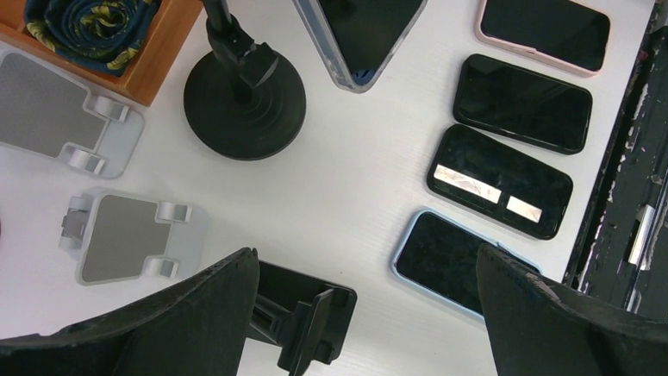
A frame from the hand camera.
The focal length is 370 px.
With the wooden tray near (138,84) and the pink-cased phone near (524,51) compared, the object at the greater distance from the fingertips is the pink-cased phone.
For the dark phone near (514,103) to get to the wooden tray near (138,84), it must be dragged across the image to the left.
